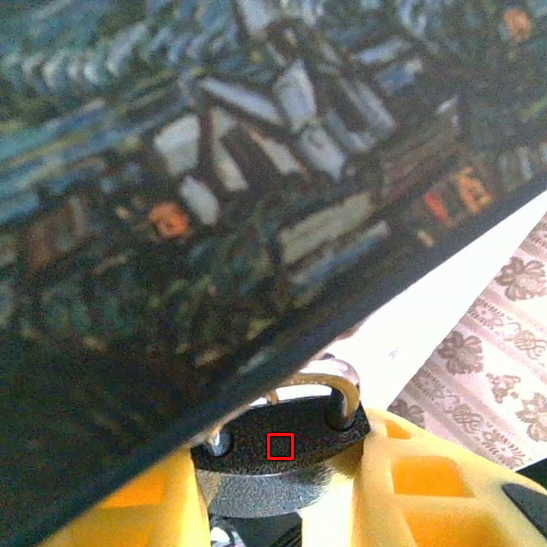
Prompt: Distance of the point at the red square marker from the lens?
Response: 82 mm.

